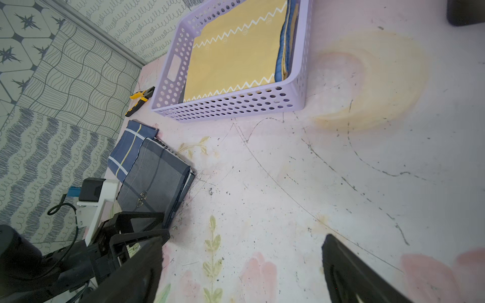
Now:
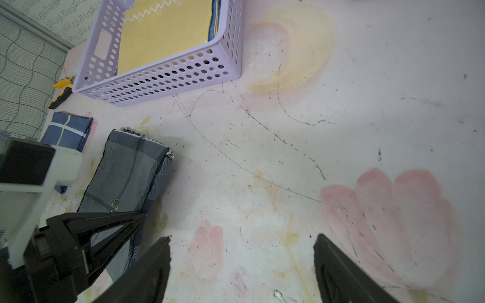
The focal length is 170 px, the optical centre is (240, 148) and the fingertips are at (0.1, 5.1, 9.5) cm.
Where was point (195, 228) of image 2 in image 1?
[247, 257]
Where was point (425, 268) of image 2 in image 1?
out of view
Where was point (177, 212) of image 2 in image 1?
[230, 236]
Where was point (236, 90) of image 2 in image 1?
[298, 122]
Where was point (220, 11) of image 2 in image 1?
[295, 51]
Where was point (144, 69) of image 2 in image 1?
[212, 99]
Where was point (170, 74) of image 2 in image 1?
[234, 103]
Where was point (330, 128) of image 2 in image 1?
[417, 184]
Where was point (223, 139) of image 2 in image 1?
[282, 172]
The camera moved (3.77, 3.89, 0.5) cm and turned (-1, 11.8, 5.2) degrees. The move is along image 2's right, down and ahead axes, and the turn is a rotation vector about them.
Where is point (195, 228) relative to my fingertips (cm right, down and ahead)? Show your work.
In image 1: (247, 257)
Lens distortion: small
Without the rotation = (247, 257) rotated by (1, -11.8, -5.2) degrees = (222, 254)
Parallax in x = 222 - 195 = 27 px
Pixels from centre = 222 - 240 = -18 px
Depth = (focal length * move right - pixels from centre * move ahead) / parallax = (170 * 3.77 - (-18) * 0.5) / 27 = (640.9 - (-9)) / 27 = 649.9 / 27 = 24.1 cm
Right of the camera: about -6.4 cm
Down from the camera: about 10.5 cm
Offset = (right, down, depth) - fingertips = (-6.4, 10.5, 24.1) - (0.1, 5.1, 9.5) = (-6.5, 5.4, 14.6) cm
Between the fingers? no
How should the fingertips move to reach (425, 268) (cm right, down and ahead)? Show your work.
In image 1: out of view, so can't triangulate
Estimated depth: about 14.8 cm
Right of the camera: about 16.2 cm
Down from the camera: about 9.7 cm
Offset = (right, down, depth) - fingertips = (16.2, 9.7, 14.8) - (0.1, 5.1, 9.5) = (16.1, 4.6, 5.3) cm
Between the fingers? no
